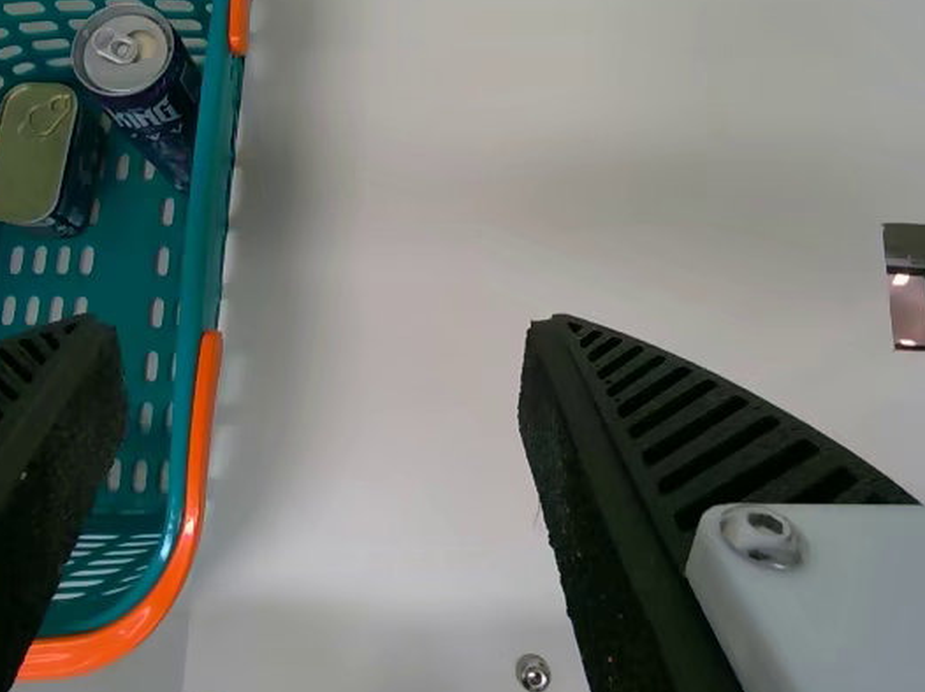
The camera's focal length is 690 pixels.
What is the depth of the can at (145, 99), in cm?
37.3
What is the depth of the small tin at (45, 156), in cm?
48.2
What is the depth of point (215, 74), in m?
0.290
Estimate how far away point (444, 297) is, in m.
0.329
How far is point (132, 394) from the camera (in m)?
0.466
